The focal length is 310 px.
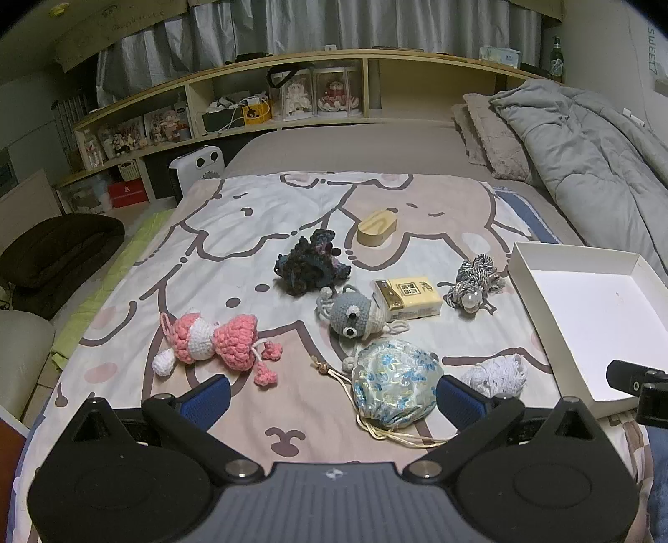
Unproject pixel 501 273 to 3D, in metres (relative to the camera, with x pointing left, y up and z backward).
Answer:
(-0.258, 0.048, -0.431)

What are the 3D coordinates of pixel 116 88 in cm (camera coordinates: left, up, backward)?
(118.8, 118.0, -106.4)

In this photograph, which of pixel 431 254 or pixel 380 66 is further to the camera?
pixel 380 66

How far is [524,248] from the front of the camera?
1.313 ft

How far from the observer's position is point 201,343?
12.03 inches

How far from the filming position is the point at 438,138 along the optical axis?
0.932 meters

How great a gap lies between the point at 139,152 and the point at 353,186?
118.1 cm

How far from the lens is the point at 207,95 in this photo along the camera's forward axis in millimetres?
1068

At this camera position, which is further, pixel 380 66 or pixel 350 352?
pixel 380 66

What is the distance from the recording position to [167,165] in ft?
3.855

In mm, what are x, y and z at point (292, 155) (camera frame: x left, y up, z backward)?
(122, 438, -835)

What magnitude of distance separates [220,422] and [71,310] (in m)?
0.852

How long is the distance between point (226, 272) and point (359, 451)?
0.316 meters

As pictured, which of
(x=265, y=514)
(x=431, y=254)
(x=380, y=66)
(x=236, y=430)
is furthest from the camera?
(x=380, y=66)

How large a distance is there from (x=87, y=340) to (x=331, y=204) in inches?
19.00

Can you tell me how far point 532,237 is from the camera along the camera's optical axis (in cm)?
47.2

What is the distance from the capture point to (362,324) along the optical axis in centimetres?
32.8

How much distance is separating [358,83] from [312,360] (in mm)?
1116

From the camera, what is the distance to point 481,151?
31.84 inches

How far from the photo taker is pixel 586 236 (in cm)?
49.6

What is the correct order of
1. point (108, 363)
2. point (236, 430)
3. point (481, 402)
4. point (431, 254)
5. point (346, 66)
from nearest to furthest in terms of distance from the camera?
point (481, 402)
point (236, 430)
point (108, 363)
point (431, 254)
point (346, 66)

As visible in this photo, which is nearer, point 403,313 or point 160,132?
point 403,313

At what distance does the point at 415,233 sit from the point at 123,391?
48.4cm
